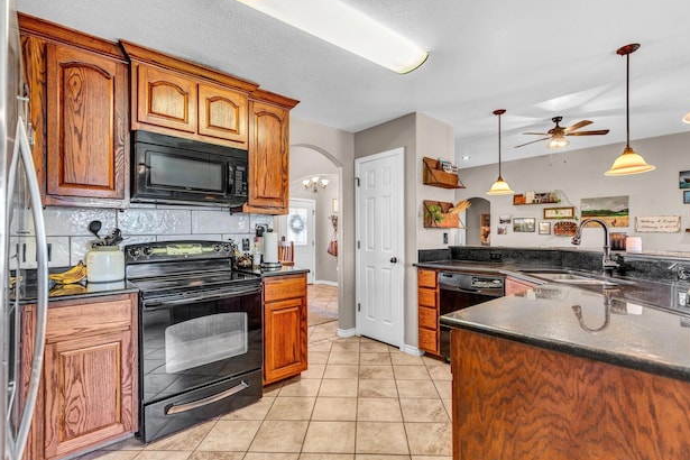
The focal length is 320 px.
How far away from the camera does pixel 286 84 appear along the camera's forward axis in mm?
2652

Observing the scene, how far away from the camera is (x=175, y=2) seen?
1.70 m

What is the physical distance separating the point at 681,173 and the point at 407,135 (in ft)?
12.8

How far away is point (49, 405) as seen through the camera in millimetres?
1578

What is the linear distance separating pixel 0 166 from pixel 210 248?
6.44 ft

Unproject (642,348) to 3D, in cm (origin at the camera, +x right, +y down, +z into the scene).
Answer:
(71, 28, 77)

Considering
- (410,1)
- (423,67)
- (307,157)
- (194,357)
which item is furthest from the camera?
(307,157)

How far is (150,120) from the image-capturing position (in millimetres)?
2108

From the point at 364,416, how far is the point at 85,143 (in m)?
2.43

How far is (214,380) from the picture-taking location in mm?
2082

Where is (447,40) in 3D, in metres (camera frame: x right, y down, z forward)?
(0.64, -1.19, 2.03)

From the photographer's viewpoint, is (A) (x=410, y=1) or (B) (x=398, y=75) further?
(B) (x=398, y=75)

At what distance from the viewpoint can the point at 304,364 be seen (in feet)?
8.61

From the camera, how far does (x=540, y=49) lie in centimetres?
216

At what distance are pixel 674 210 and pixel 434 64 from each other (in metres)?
4.32

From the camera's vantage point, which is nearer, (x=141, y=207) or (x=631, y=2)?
(x=631, y=2)

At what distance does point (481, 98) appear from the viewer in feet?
9.77

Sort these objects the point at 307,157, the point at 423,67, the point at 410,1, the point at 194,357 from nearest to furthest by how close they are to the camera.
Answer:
the point at 410,1
the point at 194,357
the point at 423,67
the point at 307,157

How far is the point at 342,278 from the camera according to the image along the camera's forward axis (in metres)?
3.80

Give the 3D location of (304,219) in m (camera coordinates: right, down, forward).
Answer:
(-0.90, -0.24, 7.25)

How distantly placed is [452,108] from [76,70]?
295cm

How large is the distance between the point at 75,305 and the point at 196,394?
86cm

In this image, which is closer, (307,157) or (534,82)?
(534,82)
